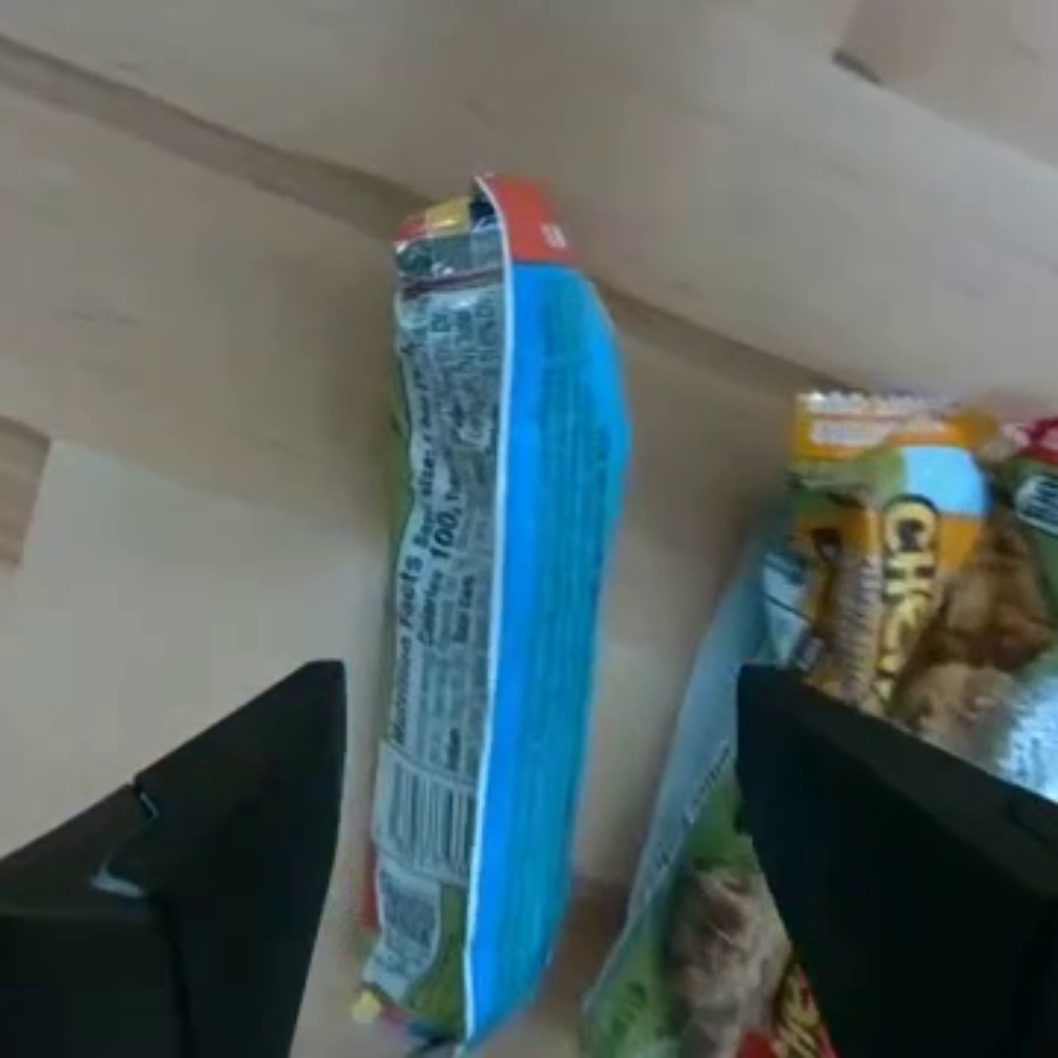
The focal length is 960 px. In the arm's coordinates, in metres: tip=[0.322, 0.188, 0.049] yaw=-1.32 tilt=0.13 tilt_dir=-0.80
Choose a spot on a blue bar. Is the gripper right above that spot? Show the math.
Blue bar: pixel (495, 589)
Going straight down, the gripper lands at: (524, 662)
Gap right in the picture ≈ -0.005 m
Gap up in the picture ≈ 0.010 m
Picture right, in the arm's axes = (cos(yaw), sin(yaw)) = (cos(-1.32), sin(-1.32)) = (0.248, -0.969)
Picture up, in the arm's axes = (-sin(yaw), cos(yaw)) = (0.969, 0.248)
Move = gap right × picture right + gap up × picture up = -0.005 × (0.248, -0.969) + 0.010 × (0.969, 0.248) = (0.008, 0.007) m
Goal = tip + move = (0.322, 0.188) + (0.008, 0.007) = (0.330, 0.195) m
Length of the move = √(0.008² + 0.007²) = 0.011 m
Lined up (within 0.02 m)? 0.011 < 0.02, so yes
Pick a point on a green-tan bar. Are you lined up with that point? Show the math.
Green-tan bar: pixel (889, 648)
Going straight down, the gripper lands at: (524, 662)
Gap right in the picture ≈ 0.049 m
Gap up in the picture ≈ 0.000 m
Picture right, in the arm's axes = (cos(yaw), sin(yaw)) = (cos(-1.32), sin(-1.32)) = (0.248, -0.969)
Picture up, in the arm's axes = (-sin(yaw), cos(yaw)) = (0.969, 0.248)
Move = gap right × picture right + gap up × picture up = 0.049 × (0.248, -0.969) + 0.000 × (0.969, 0.248) = (0.012, -0.047) m
Goal = tip + move = (0.322, 0.188) + (0.012, -0.047) = (0.334, 0.141) m
Length of the move = √(0.012² + (-0.047)²) = 0.049 m
Lined up (within 0.02 m)? 0.049 ≥ 0.02, so no
